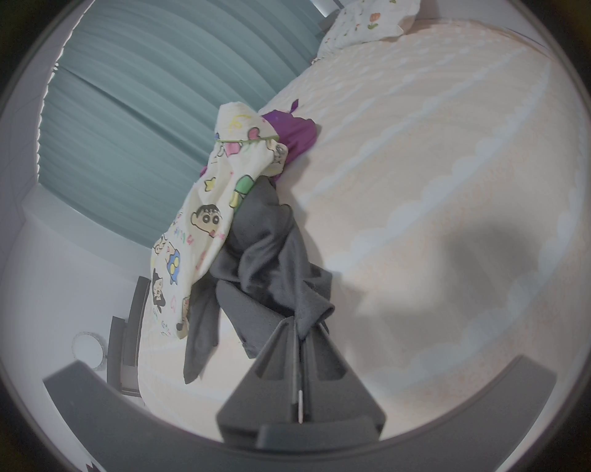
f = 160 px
How much distance separates the camera from the spot at x=256, y=336?
=> about 0.101 metres
closer to camera: the spot at x=335, y=191 or the spot at x=184, y=285?
=> the spot at x=335, y=191
Not the pixel distance, the real one: how far is the spot at x=288, y=168 from the spot at x=395, y=324?
=> about 0.203 metres
Please report the distance between the lens and the spot at x=395, y=324.
=> about 0.068 metres
Need depth of the spot at x=272, y=155 from the camera.
=> about 0.146 metres
Could you work out the distance between the spot at x=335, y=191 and the spot at x=328, y=224?
=> about 0.032 metres
